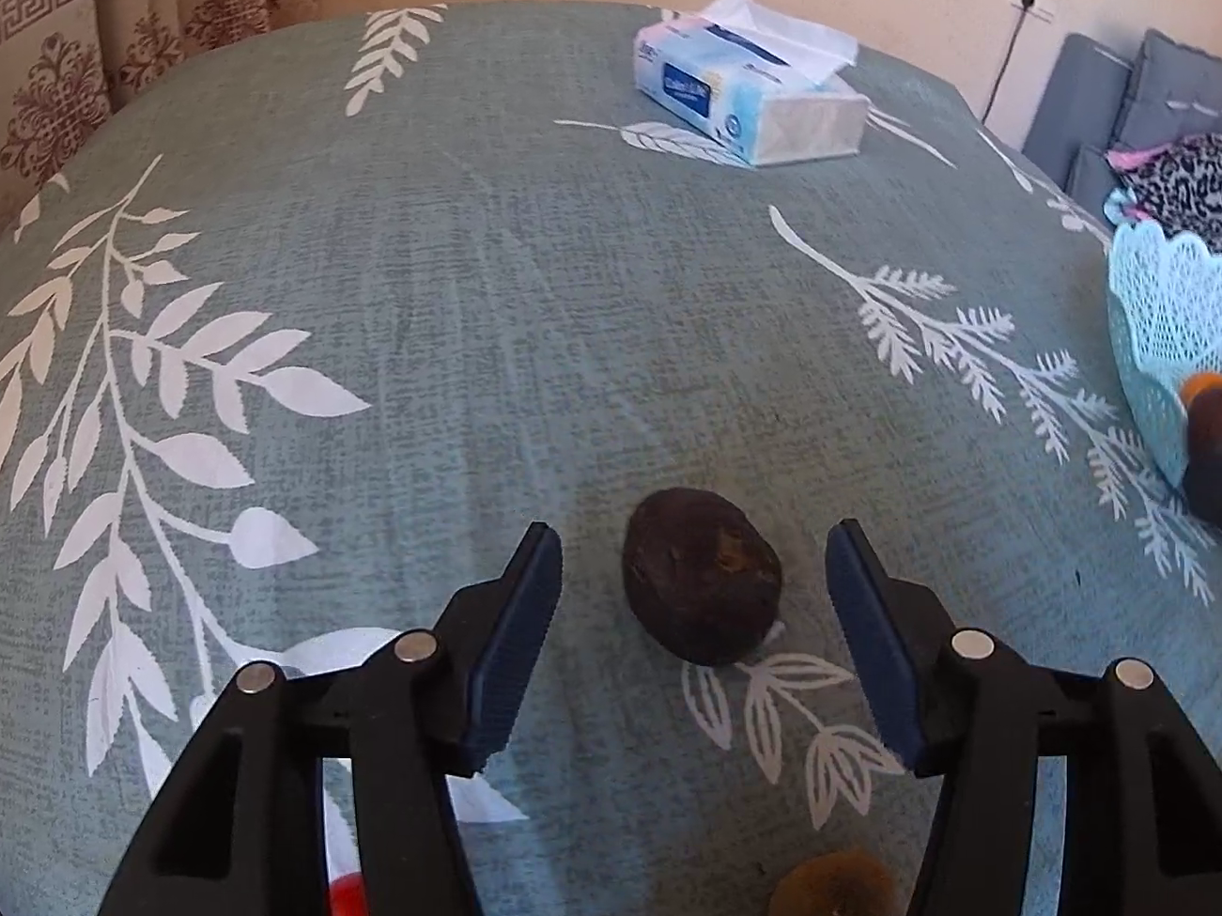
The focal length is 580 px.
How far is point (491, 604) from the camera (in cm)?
8.7
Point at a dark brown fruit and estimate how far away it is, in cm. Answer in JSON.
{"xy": [703, 574], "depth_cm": 11.8}
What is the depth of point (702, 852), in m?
0.096
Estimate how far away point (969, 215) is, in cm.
31.7
